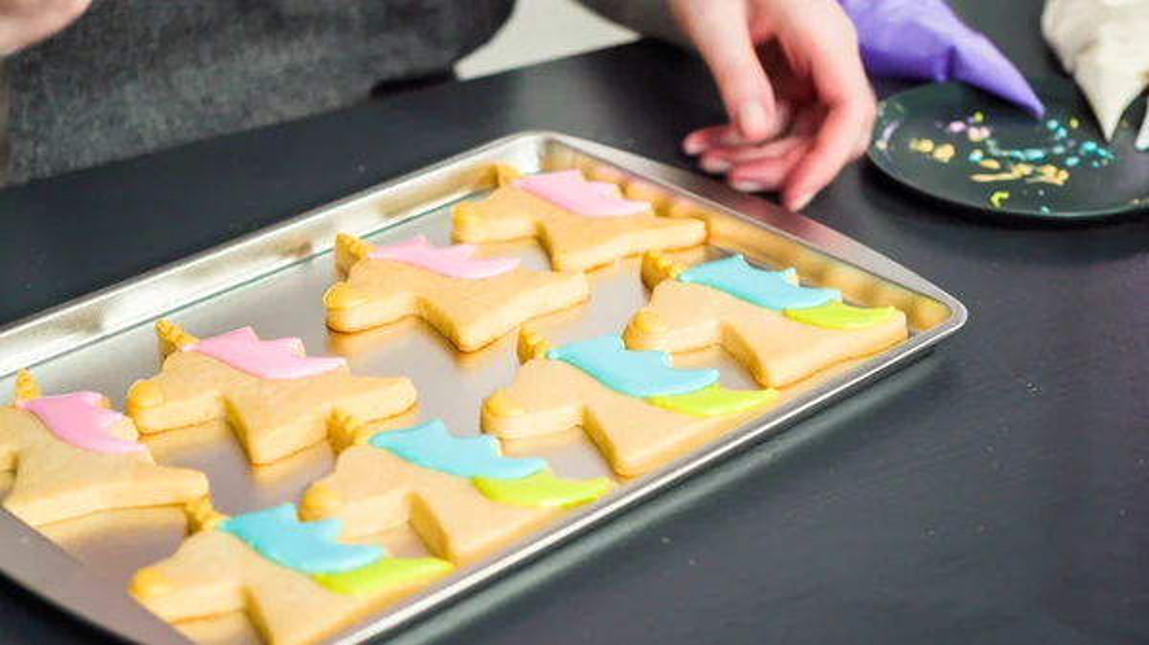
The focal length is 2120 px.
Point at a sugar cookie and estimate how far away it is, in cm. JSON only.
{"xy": [443, 490], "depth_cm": 70.9}
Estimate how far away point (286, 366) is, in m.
0.792
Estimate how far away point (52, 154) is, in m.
1.044
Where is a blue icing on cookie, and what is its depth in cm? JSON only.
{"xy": [452, 452], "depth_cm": 73.2}
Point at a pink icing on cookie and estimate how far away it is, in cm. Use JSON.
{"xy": [265, 356], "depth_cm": 79.9}
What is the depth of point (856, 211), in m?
0.950
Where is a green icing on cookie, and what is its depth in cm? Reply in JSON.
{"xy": [542, 490], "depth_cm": 70.9}
